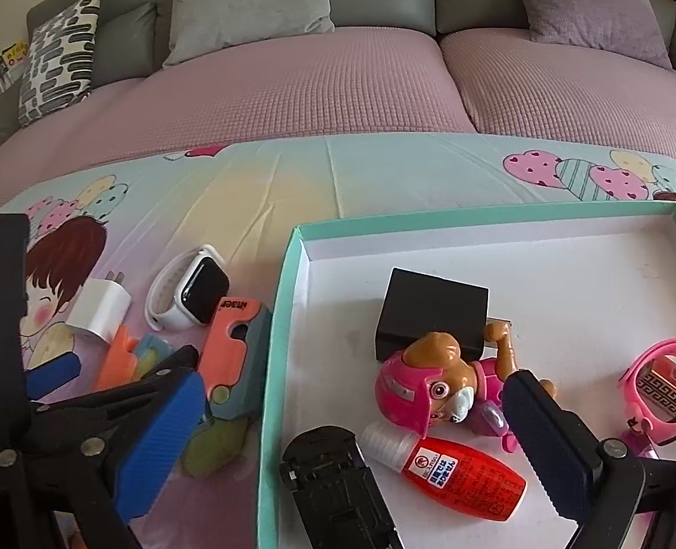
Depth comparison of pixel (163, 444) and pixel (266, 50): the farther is pixel (266, 50).
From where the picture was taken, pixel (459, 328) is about 0.158 m away.
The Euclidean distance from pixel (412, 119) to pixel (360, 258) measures 0.239 m.
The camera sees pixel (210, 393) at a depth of 0.172 m.
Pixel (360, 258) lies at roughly 0.227 m from the camera.
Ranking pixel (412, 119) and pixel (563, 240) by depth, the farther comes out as pixel (412, 119).
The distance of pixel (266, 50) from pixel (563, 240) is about 0.626 m.
